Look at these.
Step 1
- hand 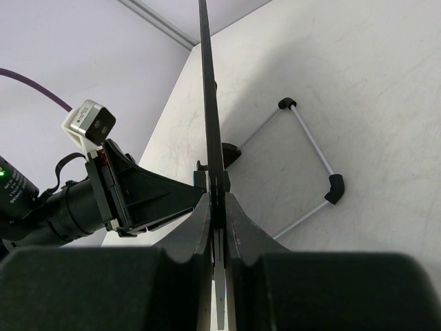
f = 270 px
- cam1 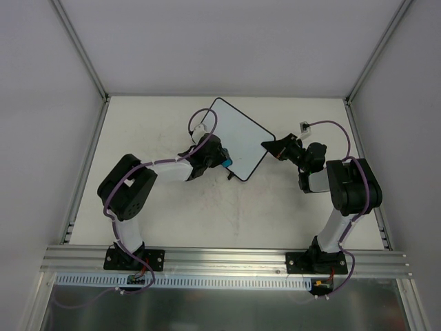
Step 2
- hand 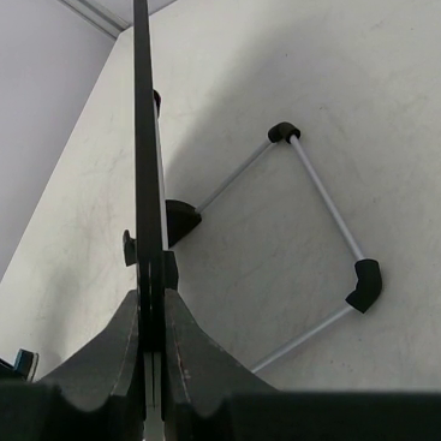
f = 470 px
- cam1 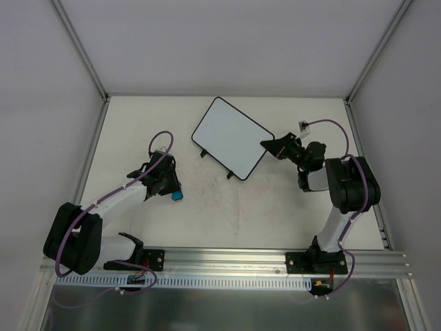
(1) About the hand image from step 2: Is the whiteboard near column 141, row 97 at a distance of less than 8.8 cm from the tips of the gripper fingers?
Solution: yep
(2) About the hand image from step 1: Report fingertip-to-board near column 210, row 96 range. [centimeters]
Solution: 5.6 cm
